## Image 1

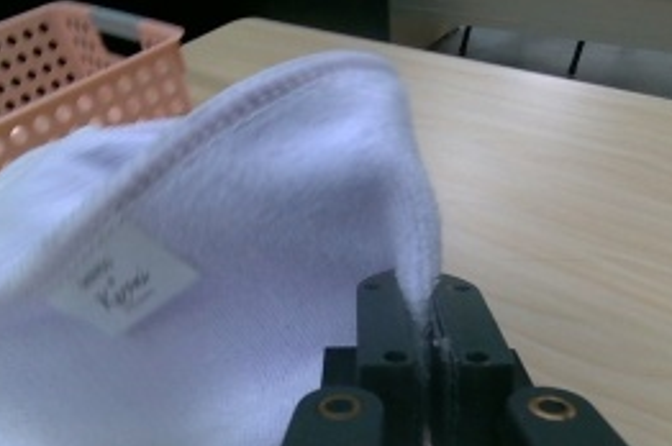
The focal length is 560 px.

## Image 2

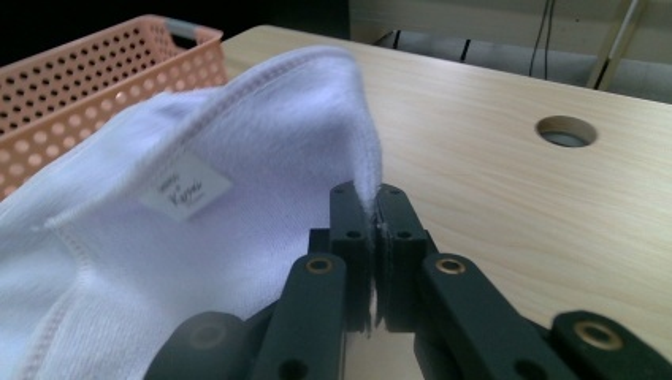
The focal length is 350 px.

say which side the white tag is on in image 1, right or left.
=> Left.
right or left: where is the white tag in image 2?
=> Left.
